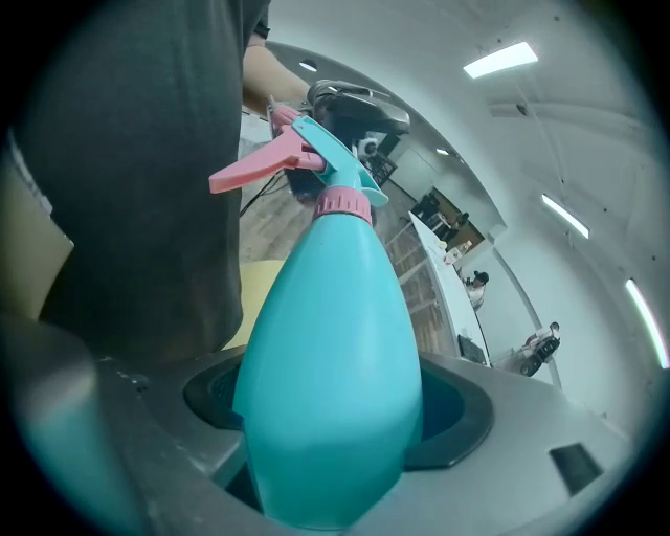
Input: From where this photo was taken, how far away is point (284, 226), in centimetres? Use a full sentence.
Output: The estimated depth of point (284, 226) from the camera is 184.5 centimetres.
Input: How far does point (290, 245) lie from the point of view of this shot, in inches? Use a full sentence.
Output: Point (290, 245) appears at a camera distance of 67.9 inches.
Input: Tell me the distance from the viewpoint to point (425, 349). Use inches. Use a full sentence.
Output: Seen from the camera, point (425, 349) lies at a depth of 72.3 inches.
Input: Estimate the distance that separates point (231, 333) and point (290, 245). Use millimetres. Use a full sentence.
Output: distance from point (231, 333) to point (290, 245) is roughly 1469 millimetres
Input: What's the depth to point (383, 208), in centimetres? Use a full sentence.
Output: In camera coordinates, point (383, 208) has a depth of 418.3 centimetres.
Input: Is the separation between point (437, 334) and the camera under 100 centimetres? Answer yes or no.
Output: no
